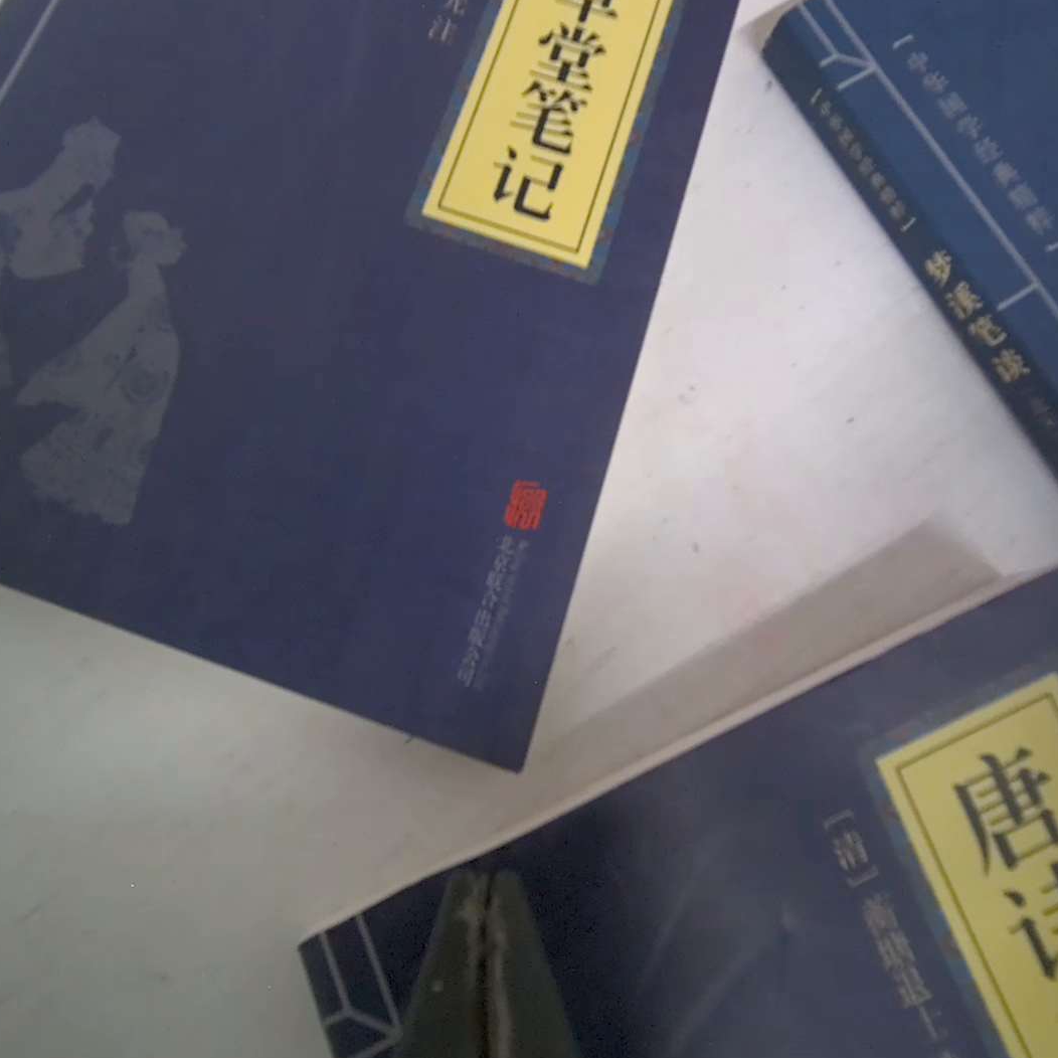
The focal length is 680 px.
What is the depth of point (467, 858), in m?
0.100
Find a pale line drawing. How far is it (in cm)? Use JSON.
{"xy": [114, 376], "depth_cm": 10.8}
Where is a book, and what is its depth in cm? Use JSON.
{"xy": [214, 364], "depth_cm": 10.9}
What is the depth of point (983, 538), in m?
0.115
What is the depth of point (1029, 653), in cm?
10.2
